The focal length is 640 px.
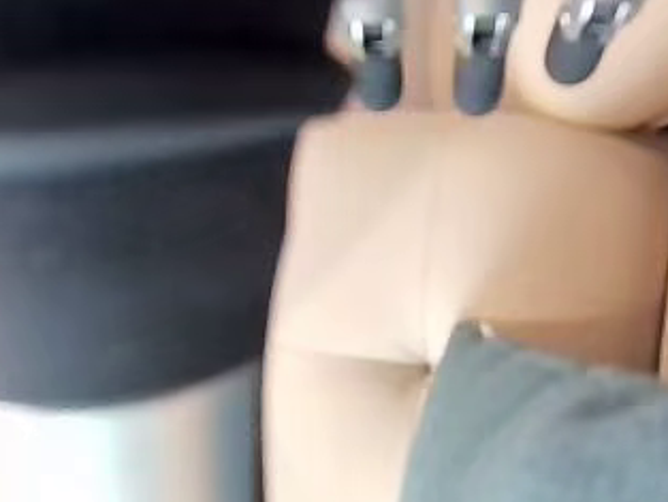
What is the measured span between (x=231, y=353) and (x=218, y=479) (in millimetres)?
52

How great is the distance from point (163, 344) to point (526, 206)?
0.418m

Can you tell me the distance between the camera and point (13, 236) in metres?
0.084

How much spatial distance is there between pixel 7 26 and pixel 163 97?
1.5cm

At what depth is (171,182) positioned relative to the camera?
0.074 m

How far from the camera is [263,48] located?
0.061m

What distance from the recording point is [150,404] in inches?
4.44

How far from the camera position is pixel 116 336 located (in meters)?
0.091

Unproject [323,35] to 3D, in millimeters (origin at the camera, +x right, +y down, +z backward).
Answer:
(-1, -22, -65)

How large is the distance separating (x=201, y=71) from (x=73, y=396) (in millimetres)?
61

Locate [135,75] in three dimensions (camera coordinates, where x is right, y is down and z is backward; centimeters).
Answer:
(-1.8, -1.6, -5.9)

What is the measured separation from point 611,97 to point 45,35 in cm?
43.6

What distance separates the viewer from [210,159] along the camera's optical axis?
0.067m

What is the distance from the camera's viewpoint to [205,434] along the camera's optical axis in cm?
12.5

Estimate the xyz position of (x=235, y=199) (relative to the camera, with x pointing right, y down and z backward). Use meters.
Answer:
(-0.012, -0.006, -0.082)

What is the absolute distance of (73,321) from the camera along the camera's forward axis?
0.089 meters

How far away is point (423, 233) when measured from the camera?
50.2cm
